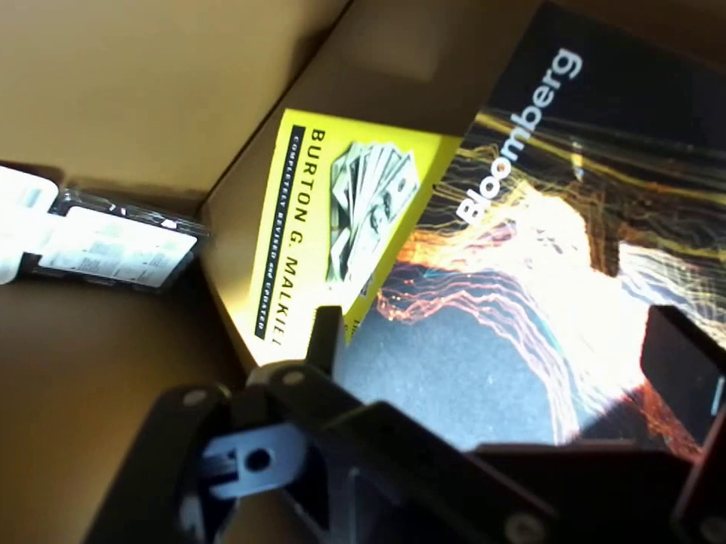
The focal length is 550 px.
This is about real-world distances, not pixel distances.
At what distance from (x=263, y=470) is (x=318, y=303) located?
0.18 metres

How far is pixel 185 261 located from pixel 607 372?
1.206 feet

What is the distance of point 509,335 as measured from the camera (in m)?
0.22

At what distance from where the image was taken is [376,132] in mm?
267

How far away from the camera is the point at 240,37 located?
0.36 meters

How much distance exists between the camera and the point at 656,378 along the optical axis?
15.0cm

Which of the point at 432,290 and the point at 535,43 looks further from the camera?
the point at 432,290

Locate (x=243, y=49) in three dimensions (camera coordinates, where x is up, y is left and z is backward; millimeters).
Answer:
(147, 78, -372)

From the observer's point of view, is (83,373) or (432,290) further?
(83,373)

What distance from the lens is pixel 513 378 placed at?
21.8cm

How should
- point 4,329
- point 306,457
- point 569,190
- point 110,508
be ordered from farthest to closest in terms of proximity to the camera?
point 4,329 > point 569,190 > point 306,457 > point 110,508

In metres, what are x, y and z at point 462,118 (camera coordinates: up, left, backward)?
(0.083, -0.054, -0.298)

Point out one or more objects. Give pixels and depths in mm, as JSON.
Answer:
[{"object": "black book", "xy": [609, 220], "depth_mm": 191}, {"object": "white pack", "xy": [107, 245], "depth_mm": 431}, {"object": "yellow book", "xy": [349, 215], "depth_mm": 276}]

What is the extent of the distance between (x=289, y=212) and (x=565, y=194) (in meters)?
0.15

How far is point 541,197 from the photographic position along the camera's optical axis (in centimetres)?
20.7

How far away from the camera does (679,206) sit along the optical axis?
17.6 cm

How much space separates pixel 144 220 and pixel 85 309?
0.278 ft

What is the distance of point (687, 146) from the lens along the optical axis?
174 millimetres
